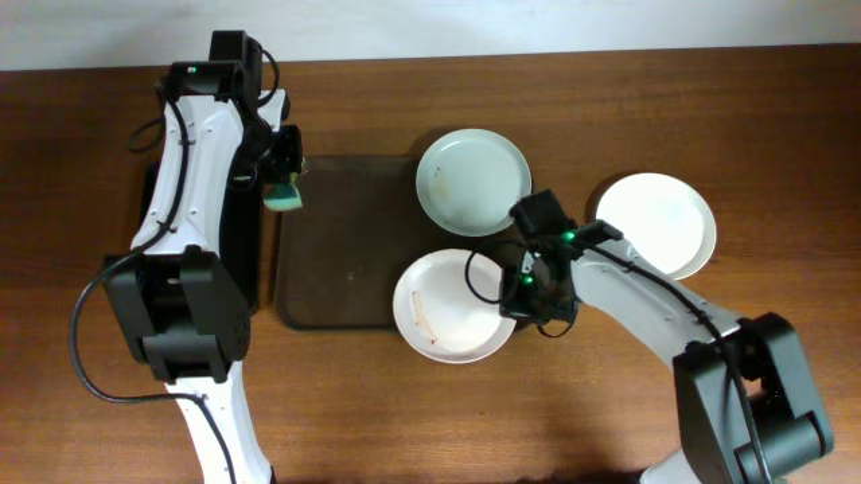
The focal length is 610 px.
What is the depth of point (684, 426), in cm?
48.6
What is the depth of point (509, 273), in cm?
81.3
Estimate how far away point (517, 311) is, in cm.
79.4
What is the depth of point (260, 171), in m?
0.784
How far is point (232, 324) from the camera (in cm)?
54.2
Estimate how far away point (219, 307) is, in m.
0.515
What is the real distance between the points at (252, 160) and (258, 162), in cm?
1.0
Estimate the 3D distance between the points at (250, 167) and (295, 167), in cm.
5.5
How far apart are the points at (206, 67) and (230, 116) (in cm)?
6.3
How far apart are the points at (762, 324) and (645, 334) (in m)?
0.101
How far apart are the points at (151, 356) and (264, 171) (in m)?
0.309
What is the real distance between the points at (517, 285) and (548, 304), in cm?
5.6
